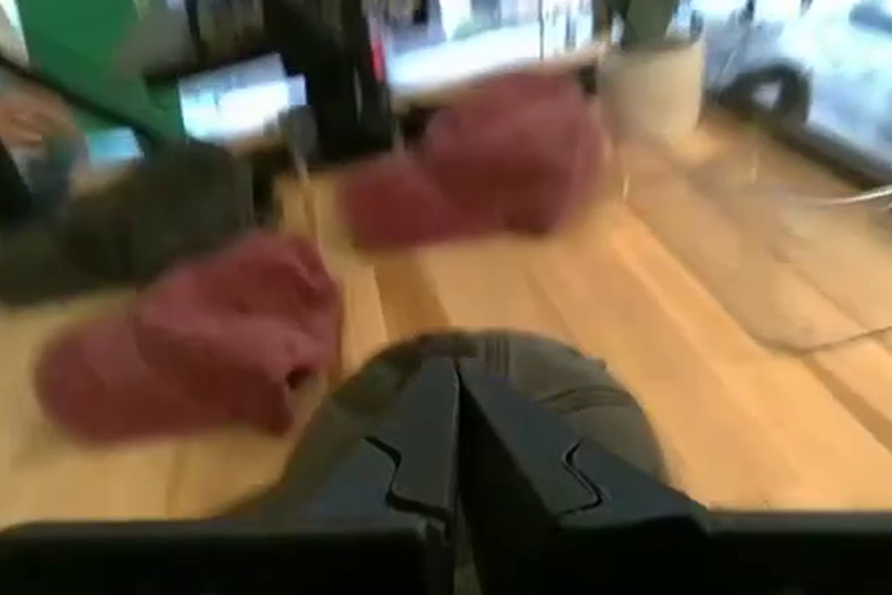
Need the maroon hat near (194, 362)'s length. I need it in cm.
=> I'd put the maroon hat near (194, 362) at 19.8 centimetres.
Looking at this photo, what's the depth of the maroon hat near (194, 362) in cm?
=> Somewhere near 39.5 centimetres.
